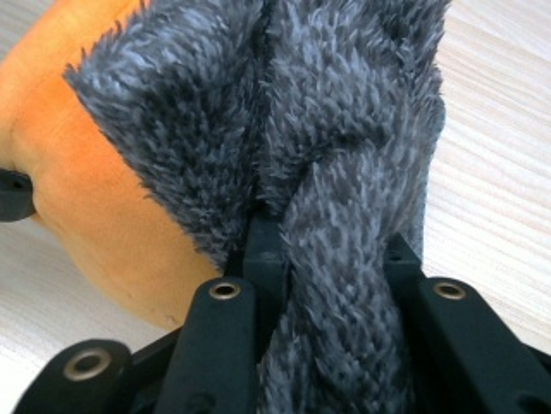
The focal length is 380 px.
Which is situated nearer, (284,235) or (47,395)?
(47,395)

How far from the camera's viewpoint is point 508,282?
20.7 cm

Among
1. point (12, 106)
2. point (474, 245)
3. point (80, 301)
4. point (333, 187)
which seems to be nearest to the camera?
point (333, 187)

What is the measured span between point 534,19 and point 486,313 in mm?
345

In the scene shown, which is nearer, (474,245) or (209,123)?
(209,123)

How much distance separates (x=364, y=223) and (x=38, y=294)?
16.7 centimetres

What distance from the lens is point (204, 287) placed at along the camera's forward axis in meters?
0.072

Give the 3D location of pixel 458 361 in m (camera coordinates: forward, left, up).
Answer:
(0.053, -0.027, -0.022)

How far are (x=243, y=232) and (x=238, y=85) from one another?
0.112ft

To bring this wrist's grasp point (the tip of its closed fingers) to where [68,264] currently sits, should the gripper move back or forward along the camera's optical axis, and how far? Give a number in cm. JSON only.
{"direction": "forward", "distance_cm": 7.0}

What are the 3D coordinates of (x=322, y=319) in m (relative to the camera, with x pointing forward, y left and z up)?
(0.070, -0.009, -0.021)

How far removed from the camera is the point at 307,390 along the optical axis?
69 mm

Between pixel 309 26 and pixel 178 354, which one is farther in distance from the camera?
pixel 309 26

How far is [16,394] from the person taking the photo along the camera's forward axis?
159mm

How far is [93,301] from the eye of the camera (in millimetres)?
177

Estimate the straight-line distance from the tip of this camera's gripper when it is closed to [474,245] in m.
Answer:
0.146

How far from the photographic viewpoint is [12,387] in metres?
0.160

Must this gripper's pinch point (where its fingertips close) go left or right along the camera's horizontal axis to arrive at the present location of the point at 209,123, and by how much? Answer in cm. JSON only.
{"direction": "left", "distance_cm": 2.4}

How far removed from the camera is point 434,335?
0.203 ft

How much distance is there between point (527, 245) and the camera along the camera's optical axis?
21.8 centimetres

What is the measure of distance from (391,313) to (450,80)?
0.800 ft

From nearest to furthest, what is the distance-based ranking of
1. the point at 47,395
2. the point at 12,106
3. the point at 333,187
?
the point at 47,395 < the point at 333,187 < the point at 12,106

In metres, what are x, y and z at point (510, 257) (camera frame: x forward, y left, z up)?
(0.213, -0.136, -0.029)

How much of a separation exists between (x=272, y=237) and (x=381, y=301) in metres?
0.026

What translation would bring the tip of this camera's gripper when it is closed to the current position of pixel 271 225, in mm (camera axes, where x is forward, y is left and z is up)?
(-25, 12, 2)

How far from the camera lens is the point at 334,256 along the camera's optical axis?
0.073 metres
